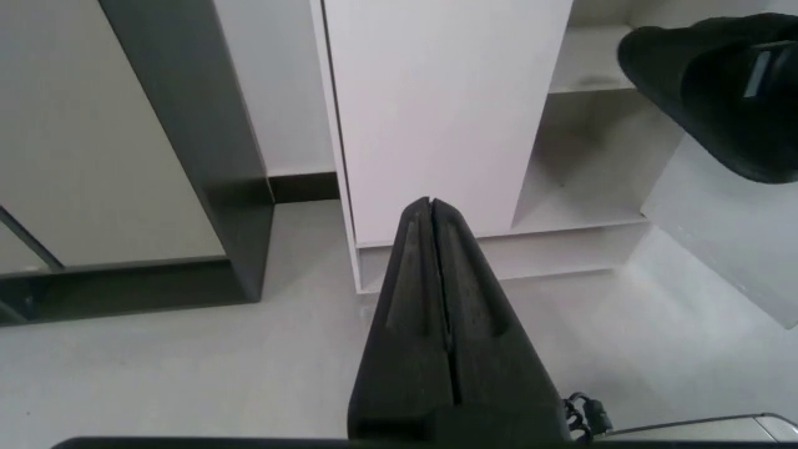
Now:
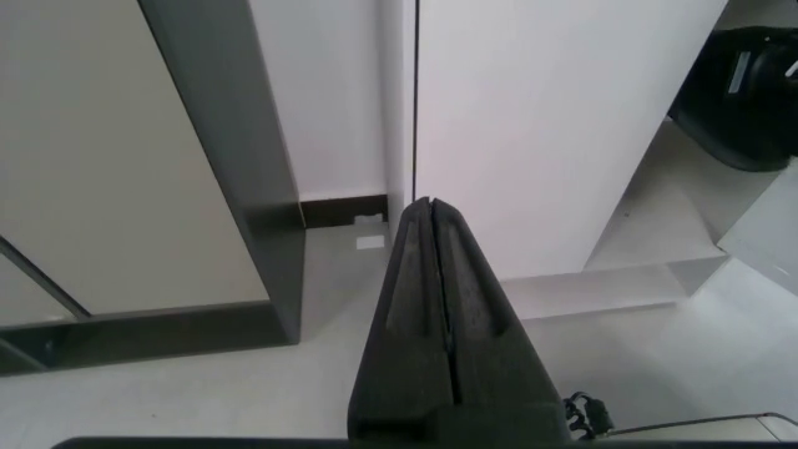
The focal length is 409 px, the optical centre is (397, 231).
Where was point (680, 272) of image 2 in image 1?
[612, 238]
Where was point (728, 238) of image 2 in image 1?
[648, 205]
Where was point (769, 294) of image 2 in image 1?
[699, 264]
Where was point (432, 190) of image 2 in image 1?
[360, 150]
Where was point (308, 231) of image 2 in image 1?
[278, 206]
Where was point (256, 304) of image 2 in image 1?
[211, 260]
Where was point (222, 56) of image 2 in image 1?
[176, 31]
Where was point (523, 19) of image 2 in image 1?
out of view
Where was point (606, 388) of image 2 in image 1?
[539, 343]
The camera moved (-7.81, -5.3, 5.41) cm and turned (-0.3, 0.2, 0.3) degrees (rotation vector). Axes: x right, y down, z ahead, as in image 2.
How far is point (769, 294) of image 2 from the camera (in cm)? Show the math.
Match in image 1: (699, 264)
Lens distortion: small
Without the rotation = (699, 264) rotated by (0.3, -0.2, -0.3) degrees = (697, 260)
Parallax in x = 697 - 769 = -72 px
Pixels from centre = 697 - 397 = 300 px
Depth = (focal length · move right - pixels from centre · move ahead) / parallax = (409 · (-7.81) - 300 · 5.41) / (-72) = (-3194.29 - 1623) / (-72) = -4817.29 / (-72) = 66.9 cm
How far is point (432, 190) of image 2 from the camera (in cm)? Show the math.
Match in image 1: (360, 150)
Lens distortion: small
Without the rotation = (360, 150) rotated by (0.3, -0.2, -0.3) degrees = (358, 148)
Parallax in x = 358 - 432 = -74 px
Pixels from centre = 358 - 397 = -39 px
Depth = (focal length · move right - pixels from centre · move ahead) / parallax = (409 · (-7.81) - (-39) · 5.41) / (-74) = (-3194.29 - (-210.99)) / (-74) = -2983.3 / (-74) = 40.3 cm
